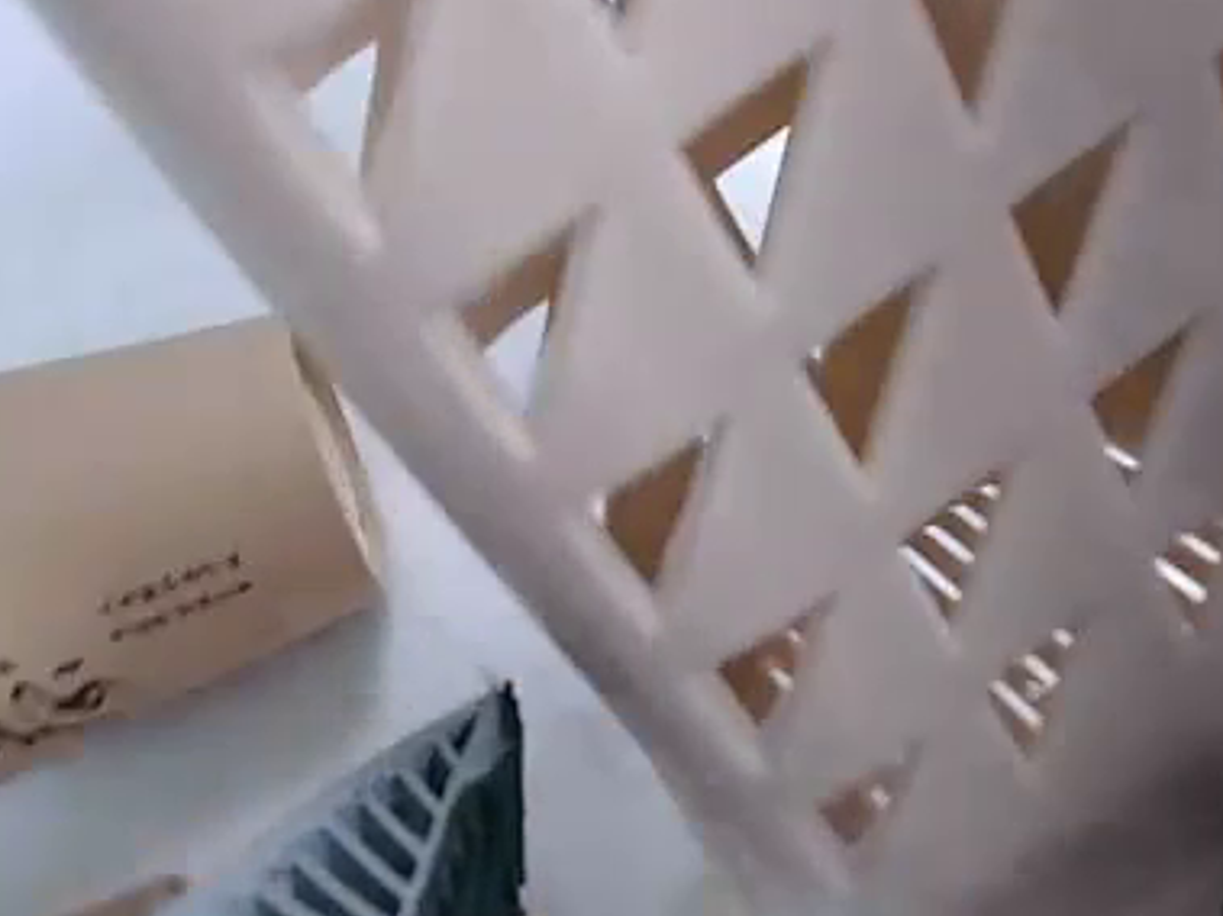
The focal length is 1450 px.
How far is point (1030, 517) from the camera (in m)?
0.104
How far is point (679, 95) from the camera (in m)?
0.082
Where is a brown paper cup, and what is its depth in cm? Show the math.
Pixel: (53, 562)
Edges: (19, 368), (88, 725)
Size in pixels = sqrt((88 - 19)**2 + (725 - 368)**2) = 364 px
Real size ~ 6.2 cm
Depth = focal length * real size / size in pixels = 1450 * 6.2 / 364 = 24.7 cm
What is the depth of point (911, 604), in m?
0.104
